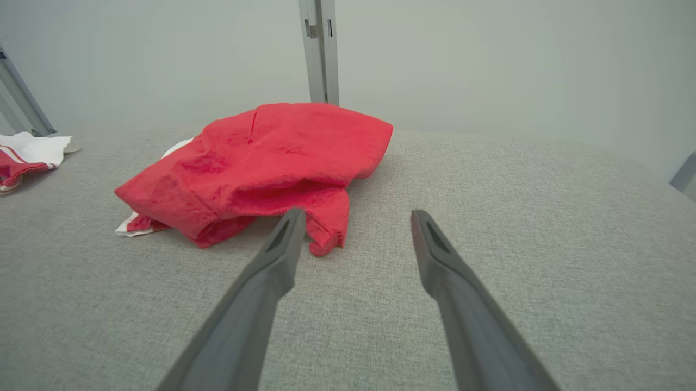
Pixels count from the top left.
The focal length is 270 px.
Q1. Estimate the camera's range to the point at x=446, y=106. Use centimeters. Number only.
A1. 67

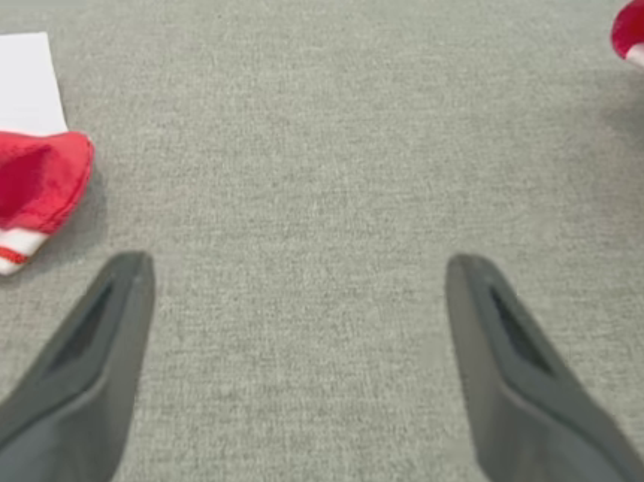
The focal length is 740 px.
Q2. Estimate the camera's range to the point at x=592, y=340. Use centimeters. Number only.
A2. 20

